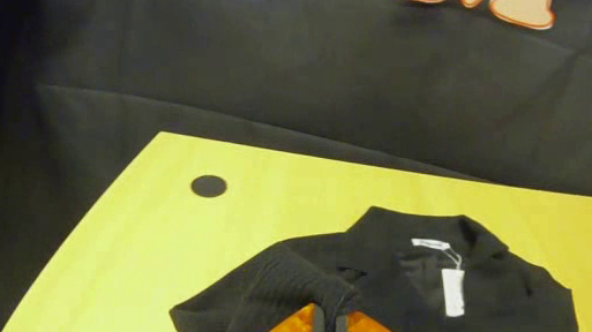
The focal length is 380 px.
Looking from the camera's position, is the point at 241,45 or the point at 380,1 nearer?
the point at 380,1

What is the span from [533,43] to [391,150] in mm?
386

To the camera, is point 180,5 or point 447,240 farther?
point 180,5

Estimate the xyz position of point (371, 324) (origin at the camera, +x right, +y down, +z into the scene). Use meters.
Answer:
(0.027, 0.068, 0.123)

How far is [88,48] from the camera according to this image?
697mm

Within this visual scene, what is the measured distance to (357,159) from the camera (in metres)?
0.759

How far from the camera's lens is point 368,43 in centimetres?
62.7

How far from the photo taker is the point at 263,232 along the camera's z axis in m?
0.433

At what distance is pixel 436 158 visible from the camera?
726mm

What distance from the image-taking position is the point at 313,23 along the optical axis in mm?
624

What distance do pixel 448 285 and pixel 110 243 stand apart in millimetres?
380

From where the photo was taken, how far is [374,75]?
659mm

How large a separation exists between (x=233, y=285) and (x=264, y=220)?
0.147 m

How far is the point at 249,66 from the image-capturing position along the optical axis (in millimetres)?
692

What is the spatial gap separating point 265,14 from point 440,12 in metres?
0.322

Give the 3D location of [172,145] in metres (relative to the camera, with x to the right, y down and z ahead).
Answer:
(-0.208, -0.037, 0.589)

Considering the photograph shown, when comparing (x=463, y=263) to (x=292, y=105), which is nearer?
(x=463, y=263)
